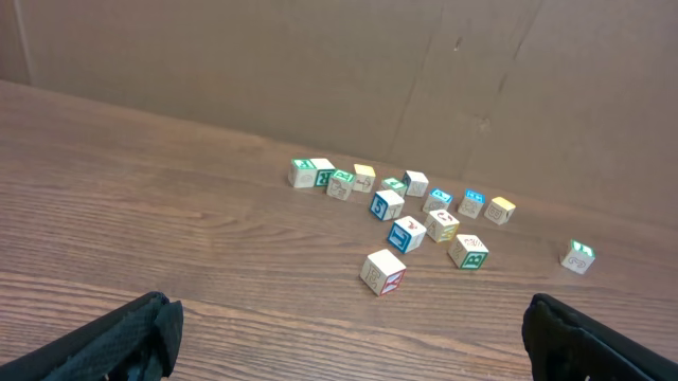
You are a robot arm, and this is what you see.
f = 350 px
the teal-faced cube at 342,179 lateral displacement relative to the gripper (cm; positive means left): -0.4
the teal-faced cube at 342,179 offset from the fingertips along pointing direction (cm): 36.7
sensor-to-small cube at 382,273 distance (cm): 33.5
remaining stroke from the jaw tips to the wooden cube at 467,252 (cm): 26.3
